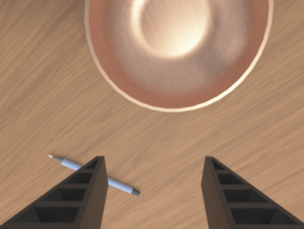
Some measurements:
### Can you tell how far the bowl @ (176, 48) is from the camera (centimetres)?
20.6 centimetres

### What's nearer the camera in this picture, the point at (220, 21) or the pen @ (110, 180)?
the point at (220, 21)

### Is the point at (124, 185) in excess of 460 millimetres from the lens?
no

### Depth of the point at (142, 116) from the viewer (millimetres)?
245 millimetres

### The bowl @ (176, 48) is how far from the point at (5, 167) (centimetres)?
24.5 centimetres

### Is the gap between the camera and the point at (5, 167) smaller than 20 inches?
yes

